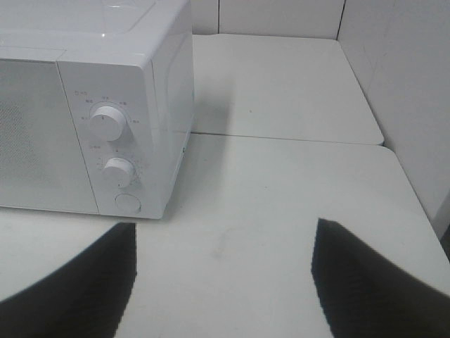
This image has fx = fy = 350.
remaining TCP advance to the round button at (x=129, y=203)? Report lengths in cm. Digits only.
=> 34.5
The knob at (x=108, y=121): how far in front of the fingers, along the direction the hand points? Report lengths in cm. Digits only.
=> 28.7
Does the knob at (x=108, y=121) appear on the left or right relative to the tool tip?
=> left
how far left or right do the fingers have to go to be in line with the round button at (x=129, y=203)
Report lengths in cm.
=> left by 13.0
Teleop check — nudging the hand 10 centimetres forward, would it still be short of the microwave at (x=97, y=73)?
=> Yep
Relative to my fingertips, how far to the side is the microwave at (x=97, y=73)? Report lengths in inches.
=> left by 5.2
